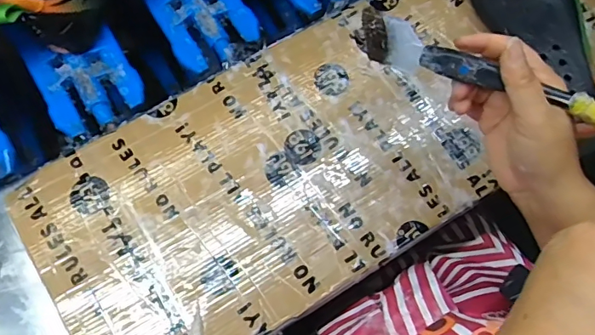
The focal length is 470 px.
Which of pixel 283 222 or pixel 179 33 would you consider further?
pixel 179 33

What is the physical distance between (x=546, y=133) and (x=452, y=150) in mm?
151

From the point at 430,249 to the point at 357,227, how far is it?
0.149m

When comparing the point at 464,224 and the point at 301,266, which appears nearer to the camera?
the point at 301,266

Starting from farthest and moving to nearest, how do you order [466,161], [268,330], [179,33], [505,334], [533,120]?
[179,33]
[466,161]
[268,330]
[533,120]
[505,334]

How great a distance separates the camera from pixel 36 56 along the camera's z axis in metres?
0.518

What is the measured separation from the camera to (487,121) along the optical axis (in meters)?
0.367

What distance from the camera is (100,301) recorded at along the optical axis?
1.326 feet

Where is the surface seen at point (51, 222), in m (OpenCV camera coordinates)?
(-0.214, 0.048, 0.422)

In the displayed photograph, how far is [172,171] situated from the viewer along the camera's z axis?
0.437 metres

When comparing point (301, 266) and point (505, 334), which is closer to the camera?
point (505, 334)

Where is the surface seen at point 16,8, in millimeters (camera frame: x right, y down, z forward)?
(-243, -138, 421)

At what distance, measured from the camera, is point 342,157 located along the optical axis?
1.455 ft

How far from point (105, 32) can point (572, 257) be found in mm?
513

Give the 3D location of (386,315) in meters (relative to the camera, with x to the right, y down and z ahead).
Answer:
(0.079, 0.133, 0.419)

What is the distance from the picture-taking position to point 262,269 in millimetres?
414

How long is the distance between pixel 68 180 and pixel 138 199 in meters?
0.065

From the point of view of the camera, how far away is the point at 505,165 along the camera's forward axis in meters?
0.344

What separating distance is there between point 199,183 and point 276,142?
80 millimetres

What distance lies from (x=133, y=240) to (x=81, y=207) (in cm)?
5.6

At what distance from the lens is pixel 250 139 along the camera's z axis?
447 mm

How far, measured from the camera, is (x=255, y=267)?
1.359 feet

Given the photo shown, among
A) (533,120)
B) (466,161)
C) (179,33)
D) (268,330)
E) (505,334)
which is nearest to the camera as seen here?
(505,334)
